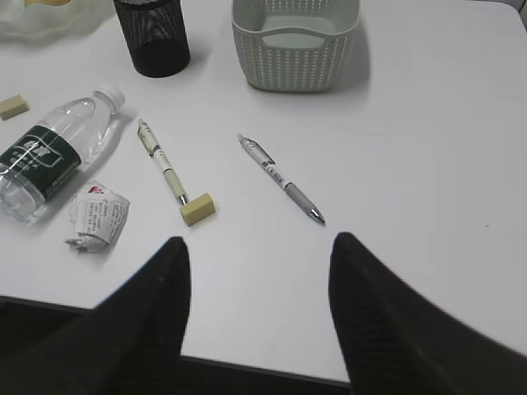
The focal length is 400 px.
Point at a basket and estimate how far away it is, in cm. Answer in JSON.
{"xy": [296, 48], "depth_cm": 44.0}
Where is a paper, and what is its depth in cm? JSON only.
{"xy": [98, 216], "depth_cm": 36.9}
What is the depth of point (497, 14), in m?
0.599
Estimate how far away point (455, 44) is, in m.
0.560
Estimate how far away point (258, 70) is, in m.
0.478
